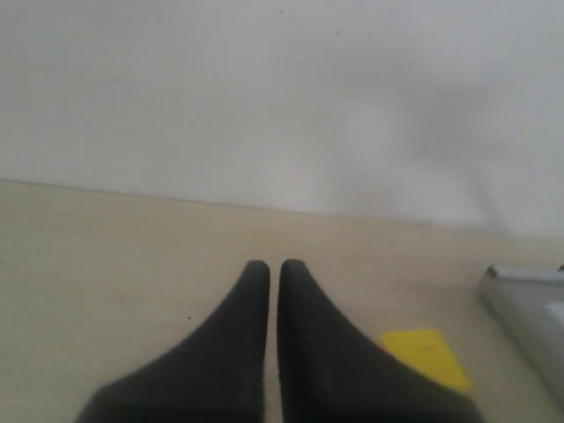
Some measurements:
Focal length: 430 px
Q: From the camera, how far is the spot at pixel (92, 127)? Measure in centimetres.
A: 56.7 centimetres.
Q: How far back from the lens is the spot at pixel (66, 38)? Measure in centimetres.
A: 50.8 centimetres.
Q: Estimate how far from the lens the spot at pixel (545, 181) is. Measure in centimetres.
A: 66.0 centimetres.
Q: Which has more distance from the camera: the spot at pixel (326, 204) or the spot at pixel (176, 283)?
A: The spot at pixel (326, 204).
